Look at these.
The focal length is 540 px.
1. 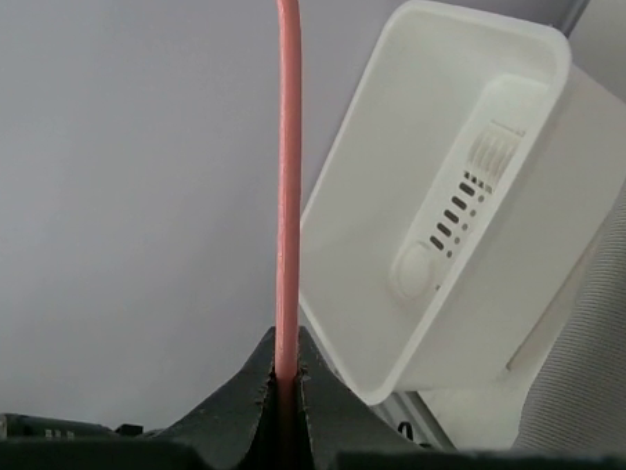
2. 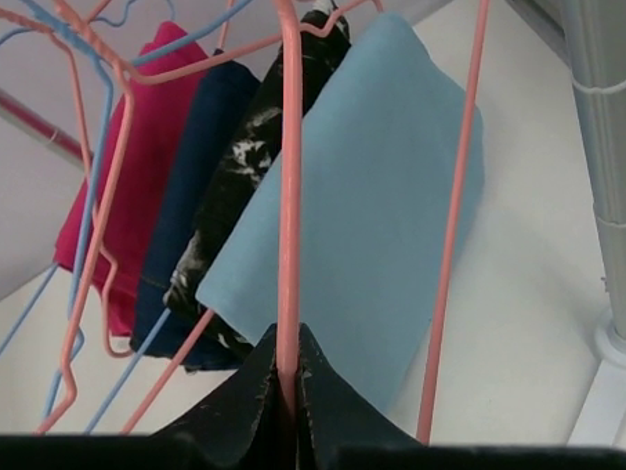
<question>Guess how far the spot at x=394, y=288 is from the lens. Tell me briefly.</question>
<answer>Roughly 445 mm from the viewpoint.</answer>
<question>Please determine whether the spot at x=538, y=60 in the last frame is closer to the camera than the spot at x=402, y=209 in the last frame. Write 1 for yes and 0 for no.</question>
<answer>0</answer>
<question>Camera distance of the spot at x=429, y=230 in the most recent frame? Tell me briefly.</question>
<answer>It's about 464 mm away.</answer>
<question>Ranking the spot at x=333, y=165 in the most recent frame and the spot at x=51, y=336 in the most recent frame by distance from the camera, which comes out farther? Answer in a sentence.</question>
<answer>That would be the spot at x=51, y=336 in the most recent frame.</answer>
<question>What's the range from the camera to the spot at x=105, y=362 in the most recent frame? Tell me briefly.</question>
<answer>Around 719 mm.</answer>
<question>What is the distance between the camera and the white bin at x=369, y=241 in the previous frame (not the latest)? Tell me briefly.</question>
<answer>It's about 707 mm away.</answer>
